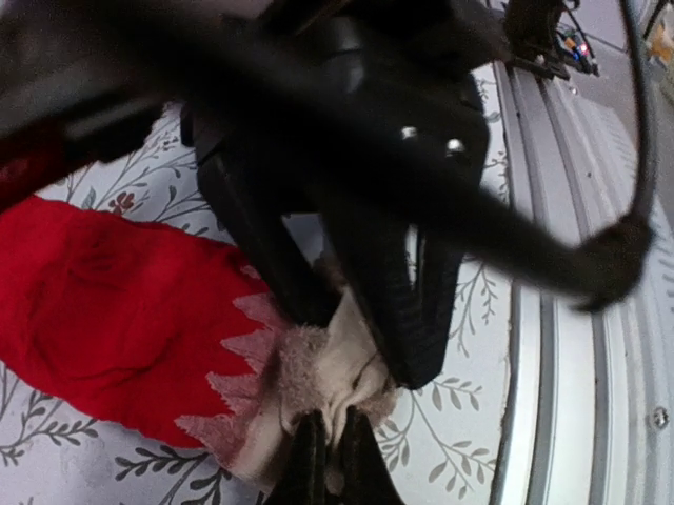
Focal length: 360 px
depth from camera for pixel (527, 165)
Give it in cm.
18.7 cm
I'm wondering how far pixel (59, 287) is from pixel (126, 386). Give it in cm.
5.1 cm
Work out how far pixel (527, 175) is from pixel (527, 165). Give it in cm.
0.9 cm
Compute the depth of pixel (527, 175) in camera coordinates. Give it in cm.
18.2 cm
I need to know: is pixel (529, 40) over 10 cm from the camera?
yes
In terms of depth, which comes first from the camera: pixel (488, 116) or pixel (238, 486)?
pixel (238, 486)
